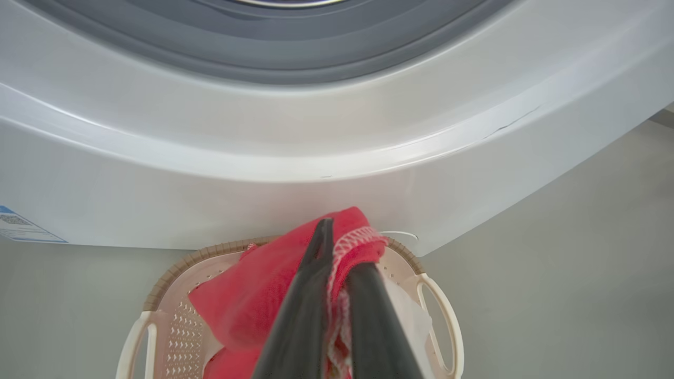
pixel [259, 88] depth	15.1 cm
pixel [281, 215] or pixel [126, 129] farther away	pixel [281, 215]
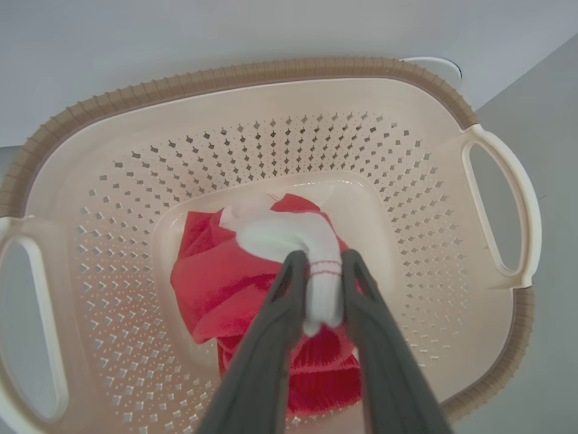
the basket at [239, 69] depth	17.5 cm
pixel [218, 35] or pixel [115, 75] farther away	pixel [115, 75]
